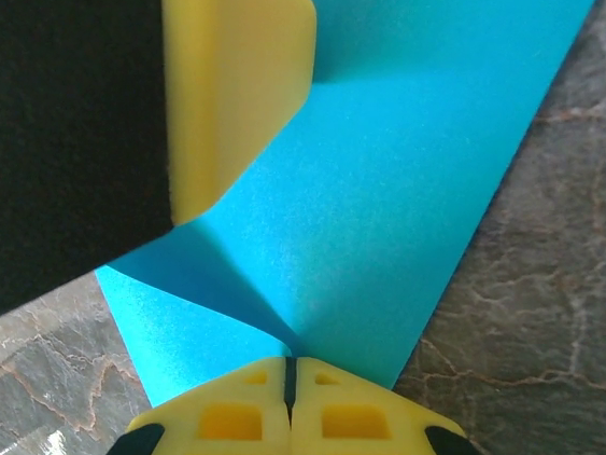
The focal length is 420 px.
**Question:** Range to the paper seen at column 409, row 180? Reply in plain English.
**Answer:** The distance from the camera to the paper seen at column 409, row 180 is 2.8 inches.

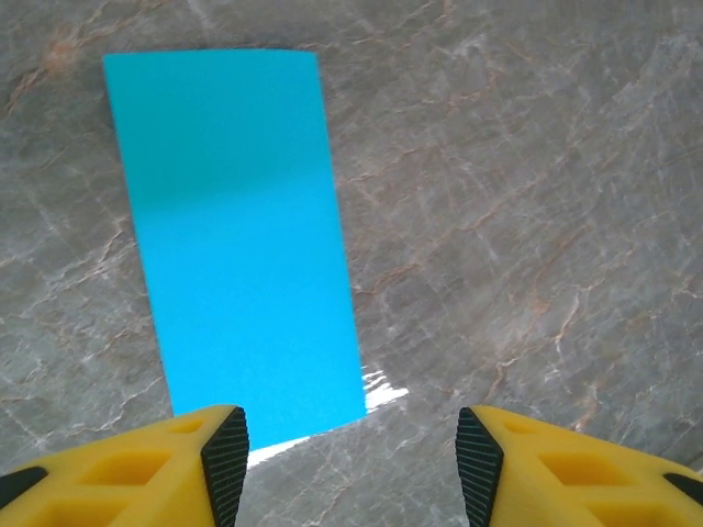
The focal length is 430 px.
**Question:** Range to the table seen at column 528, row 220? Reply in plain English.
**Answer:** The distance from the camera to the table seen at column 528, row 220 is 10.6 inches.

